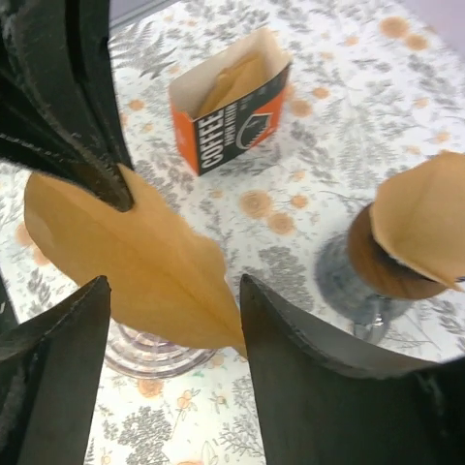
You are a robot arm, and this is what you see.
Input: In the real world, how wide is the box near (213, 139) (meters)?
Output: 0.146 m
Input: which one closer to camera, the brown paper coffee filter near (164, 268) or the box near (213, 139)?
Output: The brown paper coffee filter
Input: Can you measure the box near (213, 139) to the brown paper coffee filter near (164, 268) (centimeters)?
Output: 29.8 cm
